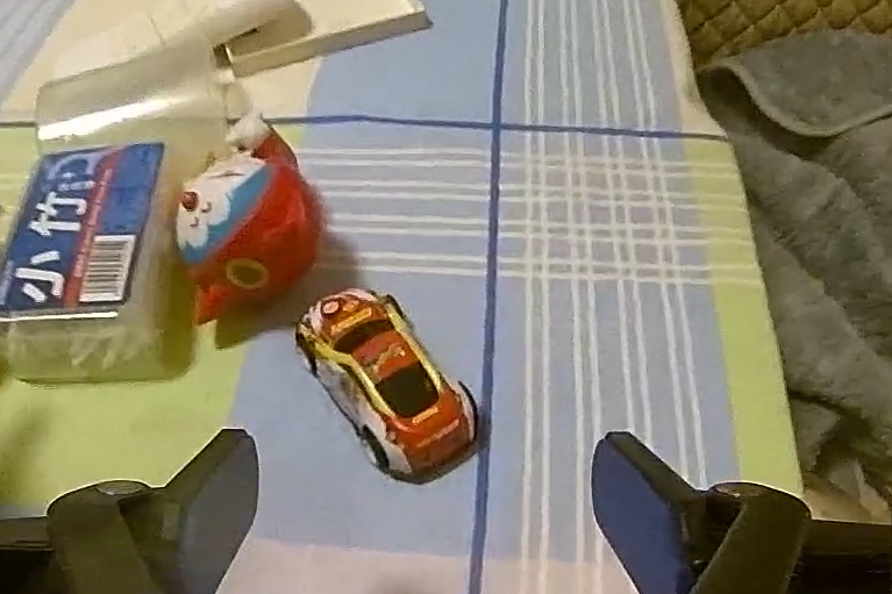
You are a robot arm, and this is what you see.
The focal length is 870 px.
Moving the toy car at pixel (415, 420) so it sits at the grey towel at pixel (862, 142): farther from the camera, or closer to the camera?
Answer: farther
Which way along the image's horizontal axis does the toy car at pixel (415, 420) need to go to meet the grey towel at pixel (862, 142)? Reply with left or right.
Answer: right
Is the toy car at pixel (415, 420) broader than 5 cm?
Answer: no
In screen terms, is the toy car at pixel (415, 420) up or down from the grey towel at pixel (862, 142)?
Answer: down
